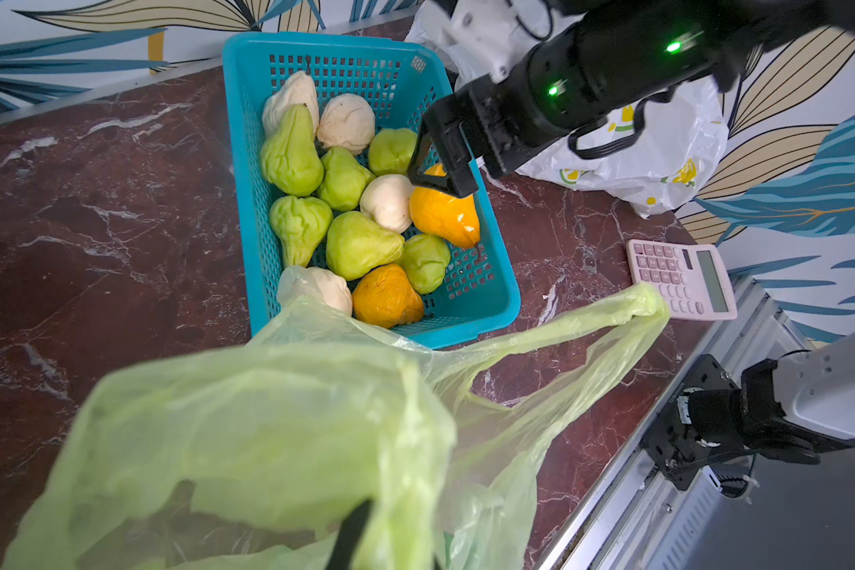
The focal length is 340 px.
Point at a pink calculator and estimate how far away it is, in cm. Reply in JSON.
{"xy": [685, 270], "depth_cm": 54.8}
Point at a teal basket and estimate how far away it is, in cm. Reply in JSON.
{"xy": [393, 73], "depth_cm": 44.9}
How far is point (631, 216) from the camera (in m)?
0.596
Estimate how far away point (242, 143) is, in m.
0.326
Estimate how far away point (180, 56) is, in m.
0.477
